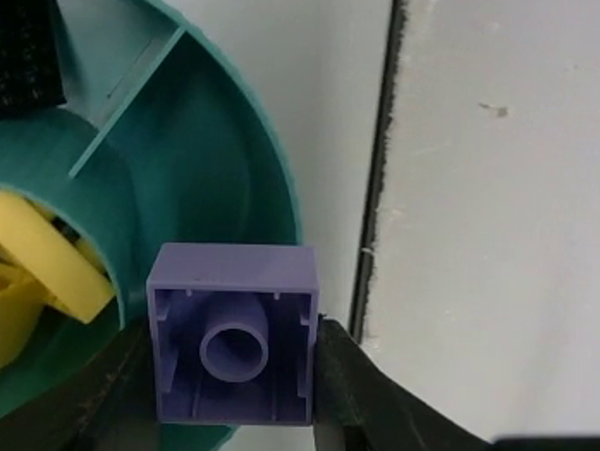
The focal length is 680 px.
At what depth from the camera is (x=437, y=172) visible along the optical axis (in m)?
0.269

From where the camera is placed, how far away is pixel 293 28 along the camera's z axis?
242 mm

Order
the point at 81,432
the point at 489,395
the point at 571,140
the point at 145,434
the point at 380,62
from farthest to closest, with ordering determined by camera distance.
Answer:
the point at 489,395 → the point at 571,140 → the point at 380,62 → the point at 145,434 → the point at 81,432

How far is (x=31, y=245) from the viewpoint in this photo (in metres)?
0.128

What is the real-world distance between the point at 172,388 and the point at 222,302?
0.067 ft

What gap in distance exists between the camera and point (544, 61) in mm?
263

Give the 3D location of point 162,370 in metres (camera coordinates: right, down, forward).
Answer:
(-0.026, 0.027, 0.125)

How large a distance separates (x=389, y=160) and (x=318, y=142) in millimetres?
29

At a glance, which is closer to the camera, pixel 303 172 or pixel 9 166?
pixel 9 166

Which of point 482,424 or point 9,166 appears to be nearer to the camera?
point 9,166

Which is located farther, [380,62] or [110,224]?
[380,62]

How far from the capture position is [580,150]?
0.278m

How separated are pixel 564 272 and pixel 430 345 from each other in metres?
0.066

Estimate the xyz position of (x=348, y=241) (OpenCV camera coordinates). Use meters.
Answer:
(0.019, 0.007, 0.272)

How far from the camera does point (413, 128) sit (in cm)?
26.1

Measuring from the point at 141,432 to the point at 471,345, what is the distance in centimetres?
20.9

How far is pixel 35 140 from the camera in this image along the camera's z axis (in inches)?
6.14

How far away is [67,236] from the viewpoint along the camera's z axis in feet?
0.442

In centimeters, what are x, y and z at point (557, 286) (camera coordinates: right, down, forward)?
(11.1, 2.7, 29.6)

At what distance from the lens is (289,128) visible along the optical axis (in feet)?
0.830

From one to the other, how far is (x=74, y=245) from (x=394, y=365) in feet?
0.618

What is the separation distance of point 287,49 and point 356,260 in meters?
0.088

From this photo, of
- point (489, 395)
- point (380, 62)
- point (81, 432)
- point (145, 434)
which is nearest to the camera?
point (81, 432)
